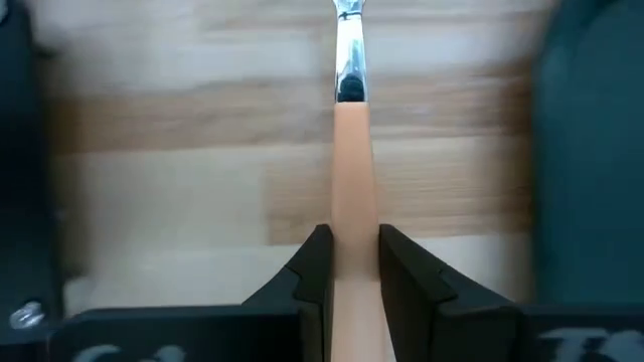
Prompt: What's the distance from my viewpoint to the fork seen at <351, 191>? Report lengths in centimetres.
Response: Around 10.3 centimeters

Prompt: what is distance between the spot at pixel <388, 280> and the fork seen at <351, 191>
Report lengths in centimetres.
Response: Around 3.0 centimeters

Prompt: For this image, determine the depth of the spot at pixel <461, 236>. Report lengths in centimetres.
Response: Around 14.9 centimeters

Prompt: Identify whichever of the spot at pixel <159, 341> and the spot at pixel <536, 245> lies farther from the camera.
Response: The spot at pixel <536, 245>

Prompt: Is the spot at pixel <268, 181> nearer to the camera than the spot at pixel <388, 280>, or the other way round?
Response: The spot at pixel <388, 280>

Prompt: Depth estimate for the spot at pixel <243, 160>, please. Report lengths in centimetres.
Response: Around 14.5 centimeters

